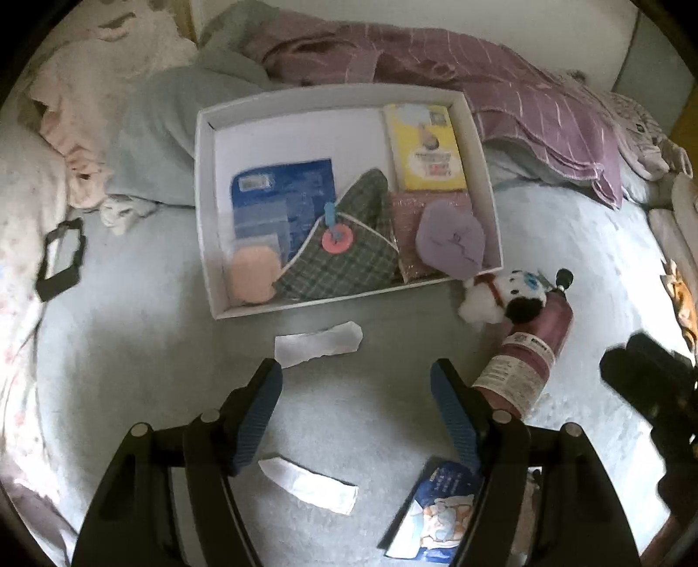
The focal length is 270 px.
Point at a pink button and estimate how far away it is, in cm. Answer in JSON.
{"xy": [335, 247], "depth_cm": 19.9}
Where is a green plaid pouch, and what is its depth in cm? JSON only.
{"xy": [316, 274], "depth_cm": 20.4}
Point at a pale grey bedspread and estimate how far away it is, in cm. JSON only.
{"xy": [131, 345], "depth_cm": 20.2}
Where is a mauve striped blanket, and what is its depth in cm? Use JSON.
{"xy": [519, 103], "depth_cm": 22.7}
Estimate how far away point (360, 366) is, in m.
0.21
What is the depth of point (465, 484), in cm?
16.6
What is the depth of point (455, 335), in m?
0.23
